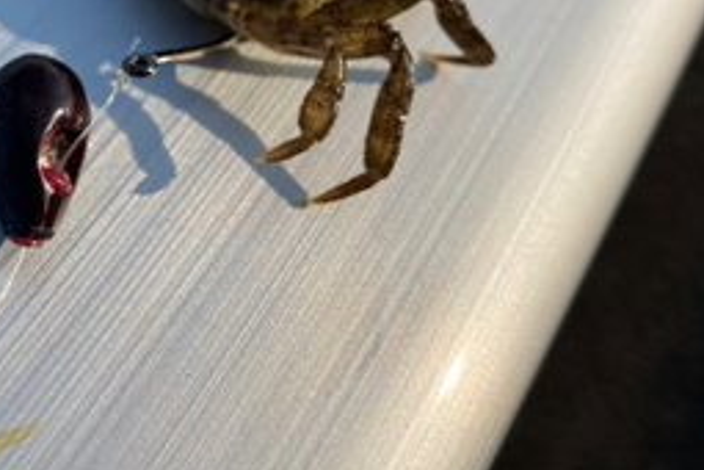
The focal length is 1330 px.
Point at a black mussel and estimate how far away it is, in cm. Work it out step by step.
Pixel: (28, 145)
Edge pixels: (26, 244), (34, 56)
Apparent span = sqrt((34 - 26)^2 + (244 - 56)^2) = 188 px
True span ≈ 1.9 cm
Depth = focal length * true span / apparent span = 1330 * 1.9 / 188 = 13.4 cm
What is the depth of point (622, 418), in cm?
17.0
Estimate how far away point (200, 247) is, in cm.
14.0
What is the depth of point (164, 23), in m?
0.158
